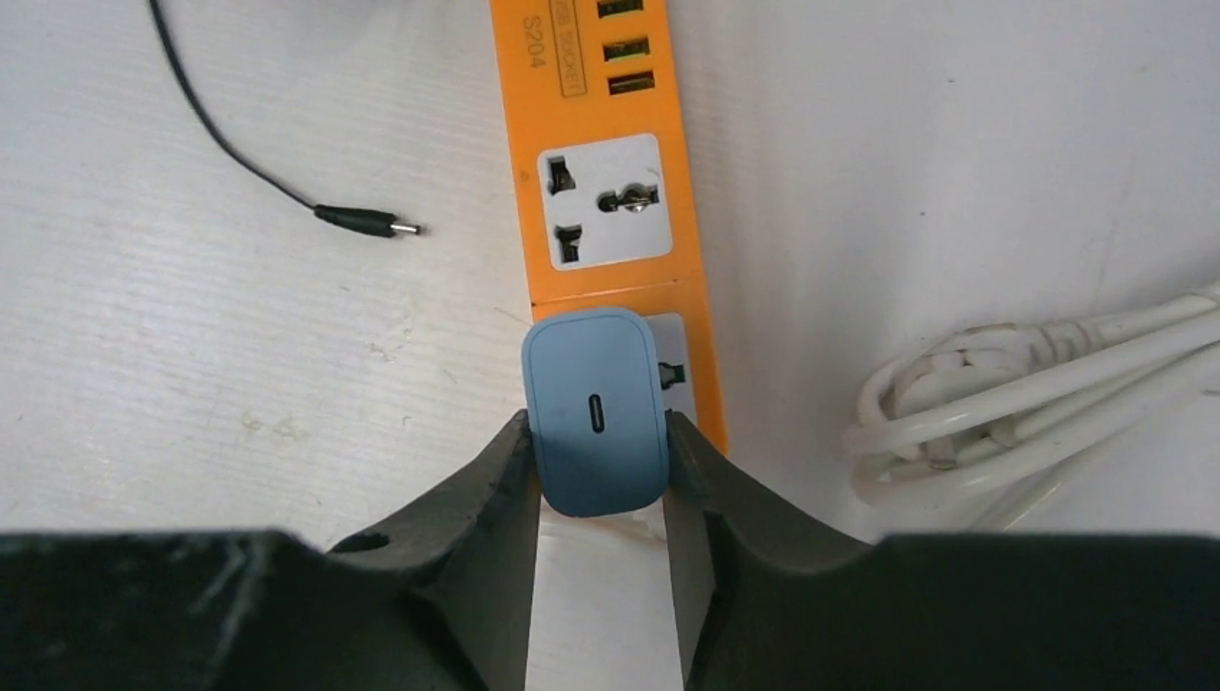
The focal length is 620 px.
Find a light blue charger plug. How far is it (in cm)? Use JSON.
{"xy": [594, 403], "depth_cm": 12.7}
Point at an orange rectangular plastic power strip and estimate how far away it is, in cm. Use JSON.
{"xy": [586, 49], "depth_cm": 16.6}
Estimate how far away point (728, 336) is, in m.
0.196
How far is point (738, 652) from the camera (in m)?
0.069
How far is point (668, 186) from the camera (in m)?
0.166
